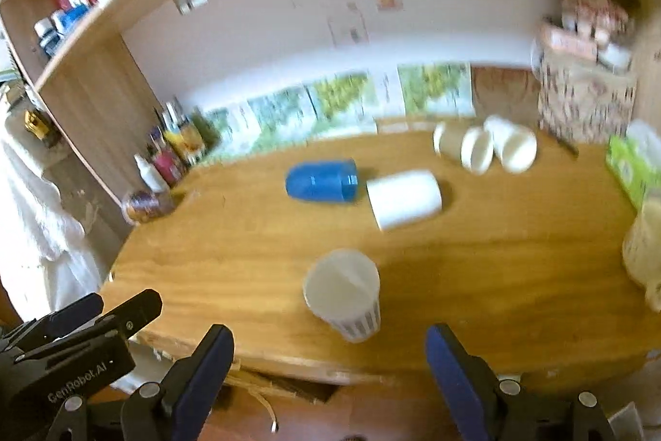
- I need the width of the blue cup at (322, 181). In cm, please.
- It measures about 6.5 centimeters.
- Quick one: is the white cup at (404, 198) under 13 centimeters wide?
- yes
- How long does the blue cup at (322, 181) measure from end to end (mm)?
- I make the blue cup at (322, 181) about 115 millimeters.
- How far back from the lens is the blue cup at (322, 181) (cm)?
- It's roughly 43.3 centimeters from the lens.
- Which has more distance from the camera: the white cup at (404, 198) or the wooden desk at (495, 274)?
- The white cup is the farther one.
